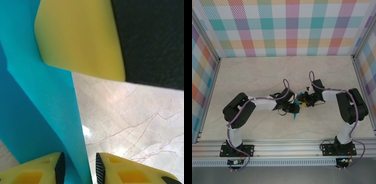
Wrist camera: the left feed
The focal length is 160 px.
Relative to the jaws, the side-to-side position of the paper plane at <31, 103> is 0.9 inches left.
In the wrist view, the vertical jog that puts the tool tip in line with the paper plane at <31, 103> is 1.5 inches up.
